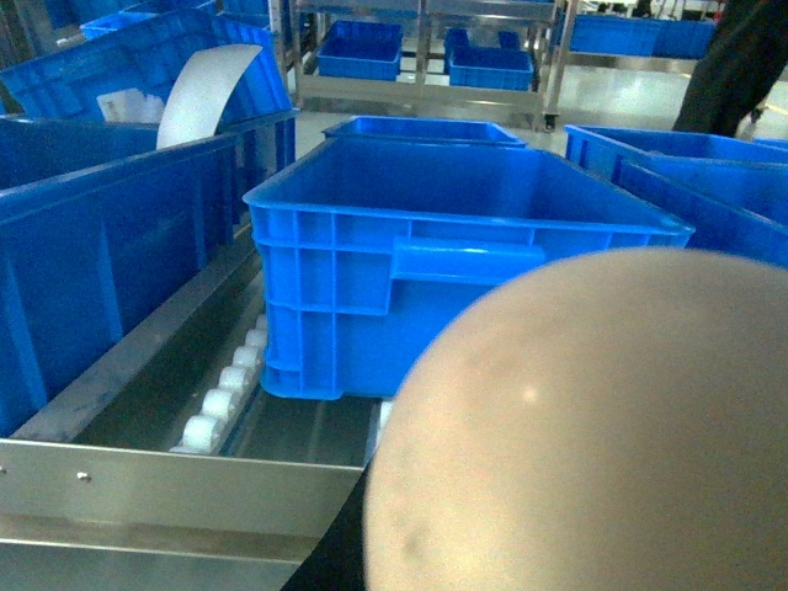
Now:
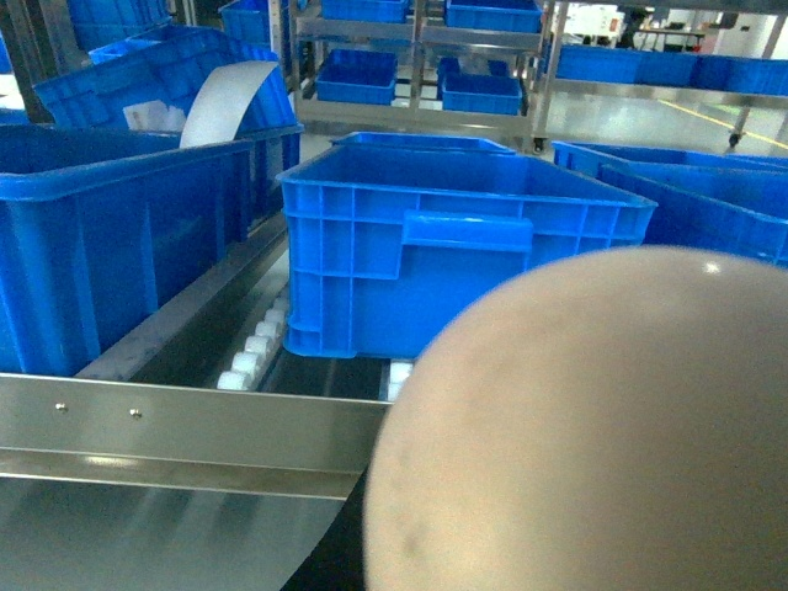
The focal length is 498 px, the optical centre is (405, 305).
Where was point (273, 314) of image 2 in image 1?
[255, 336]
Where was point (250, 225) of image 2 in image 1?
[237, 224]
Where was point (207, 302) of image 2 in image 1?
[179, 326]
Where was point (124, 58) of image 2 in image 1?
[96, 41]
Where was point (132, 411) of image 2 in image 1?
[80, 475]
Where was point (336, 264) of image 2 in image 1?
[316, 297]
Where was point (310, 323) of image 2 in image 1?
[289, 361]
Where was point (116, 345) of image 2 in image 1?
[64, 391]
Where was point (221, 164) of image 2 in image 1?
[199, 164]
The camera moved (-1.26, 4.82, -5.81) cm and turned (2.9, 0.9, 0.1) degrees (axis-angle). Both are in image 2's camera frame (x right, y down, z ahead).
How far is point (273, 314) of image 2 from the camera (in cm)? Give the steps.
Same point in image 1: (255, 336)
Lens distortion: small
With the camera's turn undone = (255, 336) rotated by (-2.9, -0.9, -0.1) degrees = (246, 362)
Shift in y = 362 − 314 = 48 px
Pixels from centre = 362 − 305 = 57 px
Depth = (focal length × move down − pixels from centre × move ahead) / shift = (498 × 4.82 − 57 × (-5.81)) / 48 = (2400.36 − (-331.17)) / 48 = 2731.53 / 48 = 56.9 cm
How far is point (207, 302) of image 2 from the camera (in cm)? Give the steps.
Same point in image 1: (179, 326)
Lens distortion: small
With the camera's turn undone = (179, 326) rotated by (-2.9, -0.9, -0.1) degrees = (169, 352)
Shift in y = 352 − 302 = 50 px
Pixels from centre = 352 − 305 = 47 px
Depth = (focal length × move down − pixels from centre × move ahead) / shift = (498 × 4.82 − 47 × (-5.81)) / 50 = (2400.36 − (-273.07)) / 50 = 2673.43 / 50 = 53.5 cm
